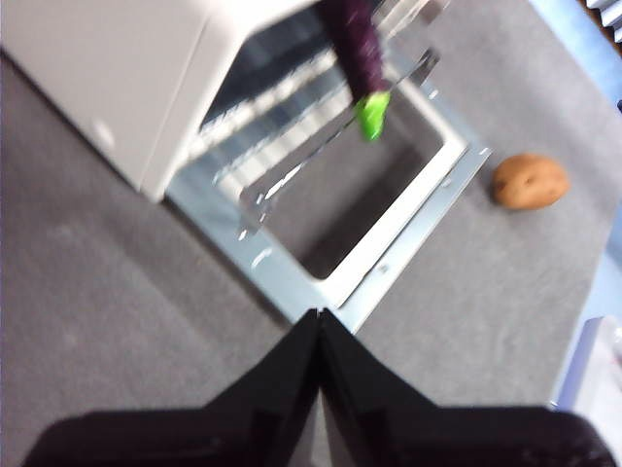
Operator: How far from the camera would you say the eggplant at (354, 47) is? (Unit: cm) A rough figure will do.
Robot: Approximately 32 centimeters.
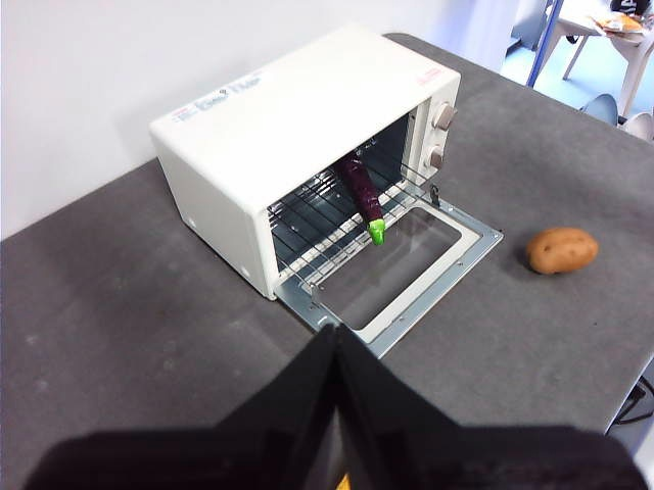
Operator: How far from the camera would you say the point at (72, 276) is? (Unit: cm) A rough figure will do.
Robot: Approximately 67 centimeters.
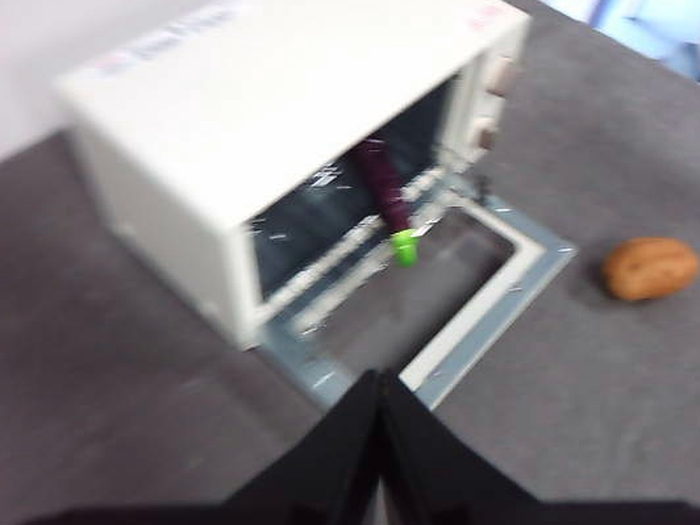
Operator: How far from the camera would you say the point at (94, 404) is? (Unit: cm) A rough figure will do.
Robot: Approximately 54 centimeters.
